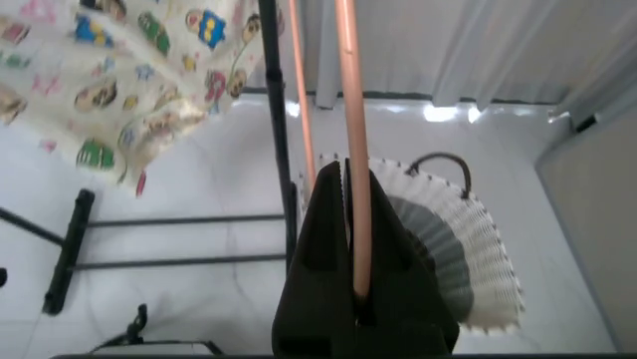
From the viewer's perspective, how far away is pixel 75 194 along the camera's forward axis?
45.62 inches

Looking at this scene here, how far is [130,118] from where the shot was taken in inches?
18.56

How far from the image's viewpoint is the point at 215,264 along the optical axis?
1.070 m

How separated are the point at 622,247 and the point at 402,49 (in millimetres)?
974

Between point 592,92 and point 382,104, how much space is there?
0.845 m

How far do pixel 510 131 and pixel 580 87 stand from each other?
0.309 m

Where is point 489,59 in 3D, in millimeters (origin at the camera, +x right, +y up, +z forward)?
(664, 464, 1245)

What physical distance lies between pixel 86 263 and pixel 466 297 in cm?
115.6

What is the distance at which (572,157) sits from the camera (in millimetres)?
1155

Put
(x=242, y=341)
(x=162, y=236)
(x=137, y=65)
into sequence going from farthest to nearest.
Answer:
(x=162, y=236), (x=242, y=341), (x=137, y=65)

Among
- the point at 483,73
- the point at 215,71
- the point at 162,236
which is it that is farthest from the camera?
the point at 483,73

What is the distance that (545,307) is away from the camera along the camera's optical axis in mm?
1052

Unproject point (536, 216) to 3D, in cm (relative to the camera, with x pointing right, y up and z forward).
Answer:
(82.5, -14.2, 120.8)

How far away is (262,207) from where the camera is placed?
1174 millimetres

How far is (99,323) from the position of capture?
3.166ft

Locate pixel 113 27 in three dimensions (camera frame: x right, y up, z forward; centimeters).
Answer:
(-22.0, 16.3, 34.3)

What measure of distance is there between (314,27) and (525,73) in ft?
2.913

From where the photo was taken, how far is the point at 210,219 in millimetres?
1137

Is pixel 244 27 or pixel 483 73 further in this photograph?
pixel 483 73

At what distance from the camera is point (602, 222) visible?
1.051 metres

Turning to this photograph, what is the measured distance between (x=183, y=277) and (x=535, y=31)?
1.449 m

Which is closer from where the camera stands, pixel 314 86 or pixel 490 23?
pixel 490 23
